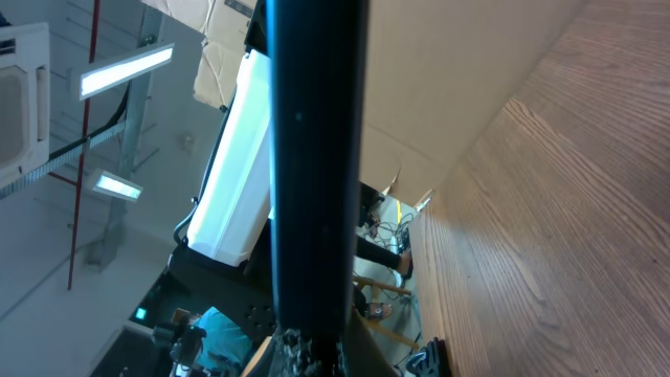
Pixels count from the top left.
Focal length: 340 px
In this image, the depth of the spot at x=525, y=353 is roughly 44.1 cm.
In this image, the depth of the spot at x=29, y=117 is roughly 204.5 cm.
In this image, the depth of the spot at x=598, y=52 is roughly 57.6 cm.
